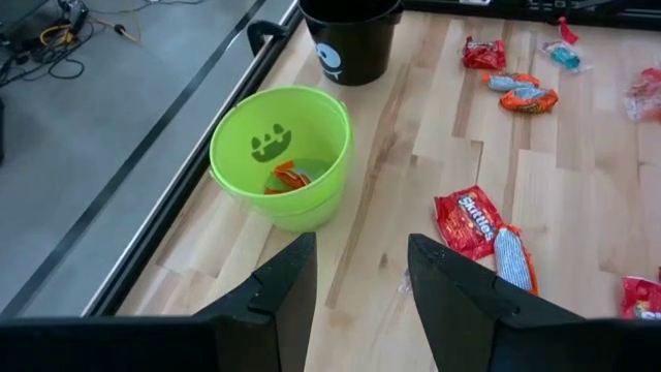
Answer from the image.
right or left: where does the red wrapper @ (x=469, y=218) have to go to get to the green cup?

left

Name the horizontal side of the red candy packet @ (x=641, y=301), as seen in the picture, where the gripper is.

left

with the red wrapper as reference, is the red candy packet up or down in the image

down

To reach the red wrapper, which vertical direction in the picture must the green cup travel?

down

